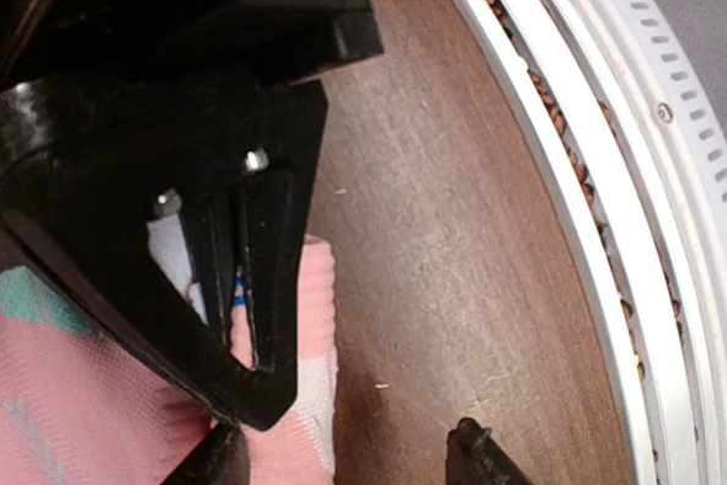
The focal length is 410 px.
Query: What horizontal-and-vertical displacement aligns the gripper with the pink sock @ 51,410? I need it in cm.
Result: left: 9.3 cm and down: 0.7 cm
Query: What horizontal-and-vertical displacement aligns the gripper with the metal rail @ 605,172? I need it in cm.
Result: right: 10.6 cm and up: 4.6 cm
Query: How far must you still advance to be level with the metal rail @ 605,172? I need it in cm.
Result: ~8.1 cm
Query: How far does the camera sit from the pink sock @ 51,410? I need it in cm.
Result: ~9.9 cm
